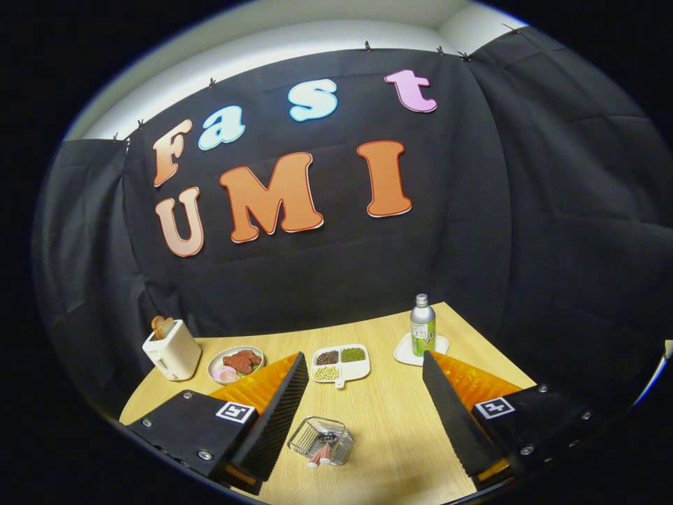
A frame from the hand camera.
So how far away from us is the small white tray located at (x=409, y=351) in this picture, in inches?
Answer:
I'd say 20.0 in.
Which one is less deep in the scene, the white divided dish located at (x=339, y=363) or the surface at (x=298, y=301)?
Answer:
The white divided dish located at (x=339, y=363) is the nearer one.
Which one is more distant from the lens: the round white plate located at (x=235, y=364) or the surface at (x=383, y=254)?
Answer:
The surface at (x=383, y=254).
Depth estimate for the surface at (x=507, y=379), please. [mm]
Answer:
Roughly 303 mm.
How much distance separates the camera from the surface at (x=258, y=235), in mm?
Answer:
Its depth is about 778 mm.
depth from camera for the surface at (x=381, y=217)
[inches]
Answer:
It's roughly 29.7 in from the lens.
